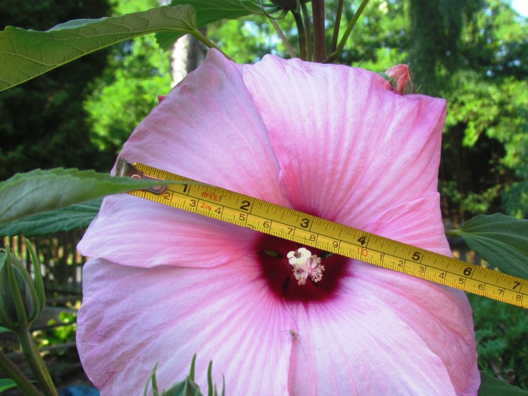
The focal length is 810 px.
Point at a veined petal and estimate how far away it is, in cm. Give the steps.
Location: (197, 152)
Edges: (131, 265), (242, 80)
Span in the image = √((242 - 131)² + (265 - 80)²) = 216 px
True span ≈ 8.8 cm
Depth = focal length × true span / span in the image = 810 × 8.8 / 216 = 33.0 cm
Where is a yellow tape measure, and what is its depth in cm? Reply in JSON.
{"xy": [349, 243], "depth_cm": 36.7}
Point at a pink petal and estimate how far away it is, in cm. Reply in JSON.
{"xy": [172, 340], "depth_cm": 30.5}
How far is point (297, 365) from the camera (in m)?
0.318
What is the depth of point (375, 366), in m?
0.320
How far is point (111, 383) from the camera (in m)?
0.305
